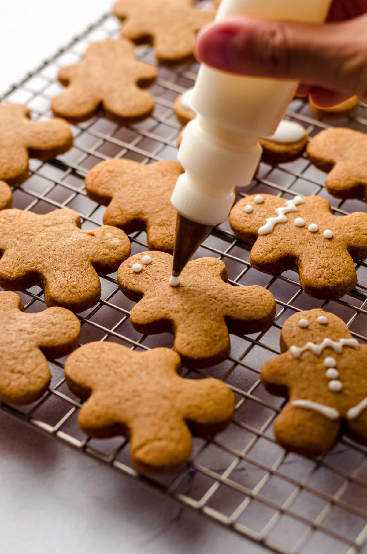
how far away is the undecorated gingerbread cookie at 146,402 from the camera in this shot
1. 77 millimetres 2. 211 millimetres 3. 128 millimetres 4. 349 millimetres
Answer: 4
